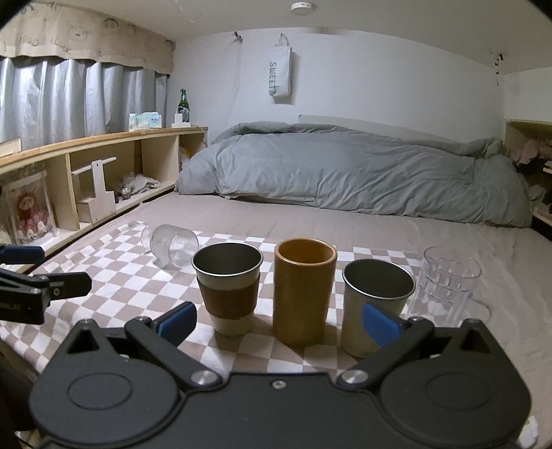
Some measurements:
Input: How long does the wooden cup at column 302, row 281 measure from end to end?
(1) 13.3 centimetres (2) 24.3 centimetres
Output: 1
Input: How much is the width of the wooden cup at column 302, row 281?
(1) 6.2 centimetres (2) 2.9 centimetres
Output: 1
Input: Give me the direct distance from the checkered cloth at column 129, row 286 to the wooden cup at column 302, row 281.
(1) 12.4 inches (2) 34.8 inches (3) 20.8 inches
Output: 1
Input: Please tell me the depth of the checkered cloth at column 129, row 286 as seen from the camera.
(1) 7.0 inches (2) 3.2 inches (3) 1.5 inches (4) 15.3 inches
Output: 4
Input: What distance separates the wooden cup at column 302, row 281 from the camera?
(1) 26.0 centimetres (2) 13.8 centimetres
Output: 1
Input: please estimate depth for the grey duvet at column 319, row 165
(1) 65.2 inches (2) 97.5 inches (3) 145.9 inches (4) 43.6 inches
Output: 4
